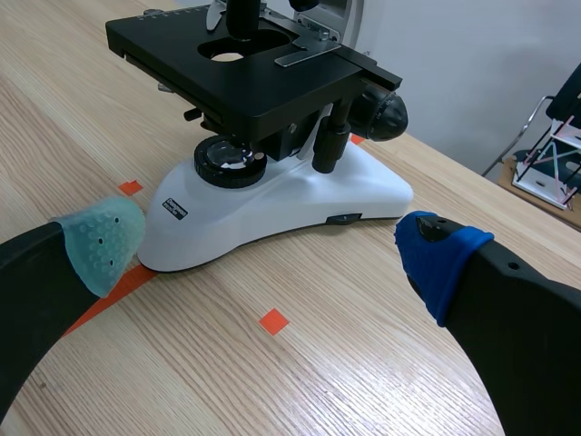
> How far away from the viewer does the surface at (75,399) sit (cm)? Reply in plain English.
It's 24.1 centimeters away.
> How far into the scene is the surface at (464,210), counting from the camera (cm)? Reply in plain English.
It's 46.7 centimeters away.
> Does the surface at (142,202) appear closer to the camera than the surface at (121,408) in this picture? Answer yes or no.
No.
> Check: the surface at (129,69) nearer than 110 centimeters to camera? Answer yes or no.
Yes.
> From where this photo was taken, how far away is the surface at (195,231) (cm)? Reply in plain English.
Somewhere near 29.3 centimeters.
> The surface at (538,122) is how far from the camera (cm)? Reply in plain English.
Approximately 119.6 centimeters.
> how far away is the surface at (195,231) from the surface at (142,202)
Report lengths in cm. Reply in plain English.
Close to 11.3 centimeters.
